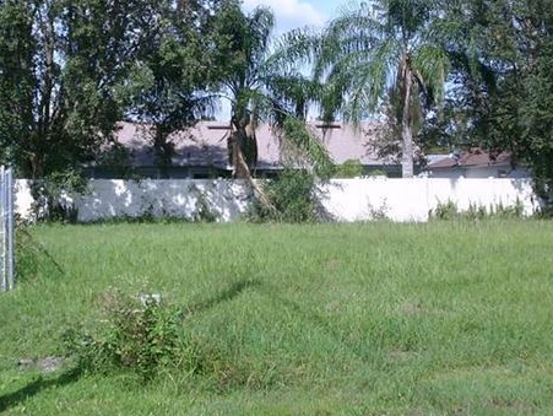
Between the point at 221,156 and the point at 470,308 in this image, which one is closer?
the point at 470,308

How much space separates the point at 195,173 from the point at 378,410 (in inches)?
1269

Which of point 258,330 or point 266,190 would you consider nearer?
point 258,330

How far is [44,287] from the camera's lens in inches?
496

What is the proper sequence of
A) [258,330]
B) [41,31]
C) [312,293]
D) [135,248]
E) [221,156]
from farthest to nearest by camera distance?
[221,156] → [41,31] → [135,248] → [312,293] → [258,330]

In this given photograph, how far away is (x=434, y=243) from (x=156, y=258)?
4589 millimetres

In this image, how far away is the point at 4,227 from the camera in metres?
12.9

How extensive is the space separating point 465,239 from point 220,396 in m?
9.55

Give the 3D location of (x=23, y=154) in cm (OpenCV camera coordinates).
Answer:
(-773, -165, 3090)

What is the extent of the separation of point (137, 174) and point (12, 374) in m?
26.6

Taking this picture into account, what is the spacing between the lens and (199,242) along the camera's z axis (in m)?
17.8

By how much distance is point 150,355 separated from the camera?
28.6ft

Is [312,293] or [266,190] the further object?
[266,190]

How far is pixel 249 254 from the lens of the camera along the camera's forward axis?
50.9 feet

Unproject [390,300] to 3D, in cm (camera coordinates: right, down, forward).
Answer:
(130, 105, 1190)

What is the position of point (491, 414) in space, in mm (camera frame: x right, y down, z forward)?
(1621, 1560, 7943)

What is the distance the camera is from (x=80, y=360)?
8.86m

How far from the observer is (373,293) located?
12.2m

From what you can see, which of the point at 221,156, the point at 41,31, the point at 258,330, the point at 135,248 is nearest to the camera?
the point at 258,330

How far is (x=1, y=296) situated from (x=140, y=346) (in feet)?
13.1

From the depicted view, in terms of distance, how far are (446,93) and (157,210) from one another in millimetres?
11073

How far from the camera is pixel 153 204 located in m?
33.0

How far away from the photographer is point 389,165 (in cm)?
4606
